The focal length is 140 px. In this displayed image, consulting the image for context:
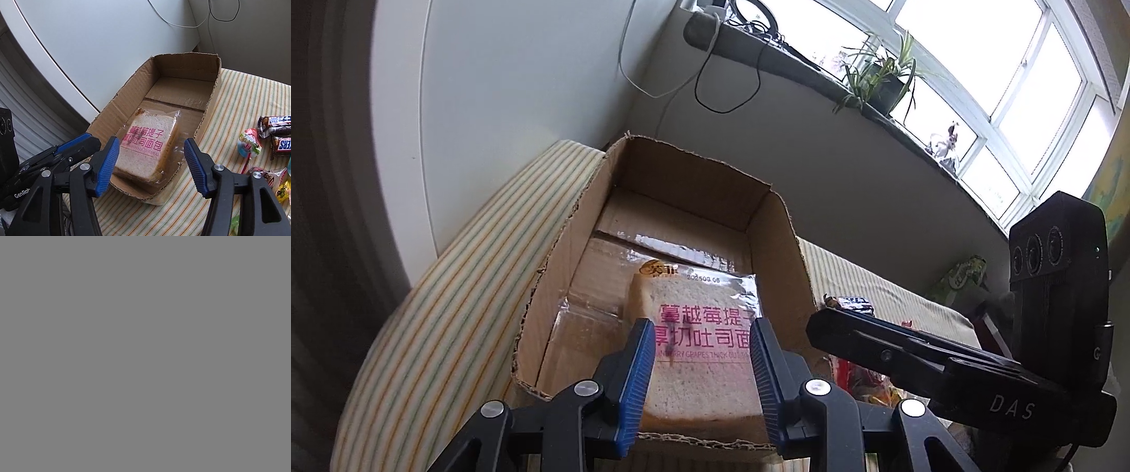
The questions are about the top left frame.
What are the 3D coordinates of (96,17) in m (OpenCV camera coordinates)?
(-0.126, -0.244, 0.260)

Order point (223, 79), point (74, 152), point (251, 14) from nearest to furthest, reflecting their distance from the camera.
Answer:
1. point (74, 152)
2. point (223, 79)
3. point (251, 14)

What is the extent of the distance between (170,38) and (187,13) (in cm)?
19.4

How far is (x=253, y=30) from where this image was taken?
1.171ft

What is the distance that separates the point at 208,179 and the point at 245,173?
107mm

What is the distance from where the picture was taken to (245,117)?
18.6 cm

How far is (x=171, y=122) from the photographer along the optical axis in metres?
0.189

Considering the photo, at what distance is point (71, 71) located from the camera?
10.85 inches

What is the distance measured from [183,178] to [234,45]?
639 mm

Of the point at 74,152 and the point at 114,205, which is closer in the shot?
the point at 74,152

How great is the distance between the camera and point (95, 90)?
0.339m

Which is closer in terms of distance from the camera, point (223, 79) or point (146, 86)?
point (223, 79)

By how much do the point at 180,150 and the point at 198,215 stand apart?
0.346 ft

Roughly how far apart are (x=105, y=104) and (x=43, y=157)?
0.250m

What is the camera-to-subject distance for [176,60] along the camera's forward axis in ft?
0.919

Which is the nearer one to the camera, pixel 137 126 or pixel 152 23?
pixel 137 126

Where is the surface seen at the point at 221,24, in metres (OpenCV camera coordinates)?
(0.345, -0.417, 0.453)

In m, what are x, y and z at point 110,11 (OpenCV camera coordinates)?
(-0.097, -0.276, 0.275)

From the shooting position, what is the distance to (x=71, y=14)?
0.214 metres

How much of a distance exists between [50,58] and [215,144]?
0.352 meters

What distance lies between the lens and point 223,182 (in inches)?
2.46

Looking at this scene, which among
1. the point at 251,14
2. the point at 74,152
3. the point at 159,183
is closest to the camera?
the point at 74,152

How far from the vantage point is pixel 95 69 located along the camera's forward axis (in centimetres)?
31.8
